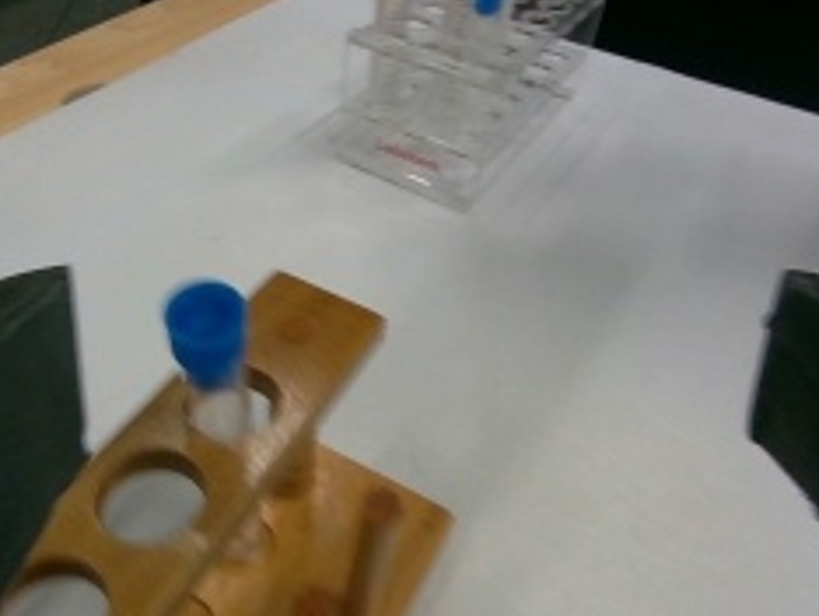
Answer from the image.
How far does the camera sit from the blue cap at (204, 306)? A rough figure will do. about 15 centimeters
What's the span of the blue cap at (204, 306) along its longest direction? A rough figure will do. about 2 centimeters
